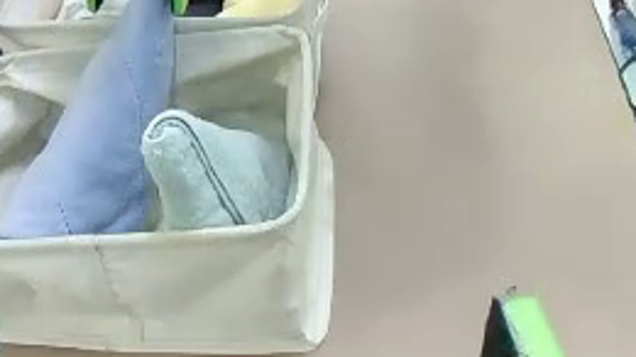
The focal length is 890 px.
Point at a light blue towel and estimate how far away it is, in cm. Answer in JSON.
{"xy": [218, 174], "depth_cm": 54.9}
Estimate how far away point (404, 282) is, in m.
0.656
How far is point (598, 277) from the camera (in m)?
0.633
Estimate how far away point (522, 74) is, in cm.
81.8
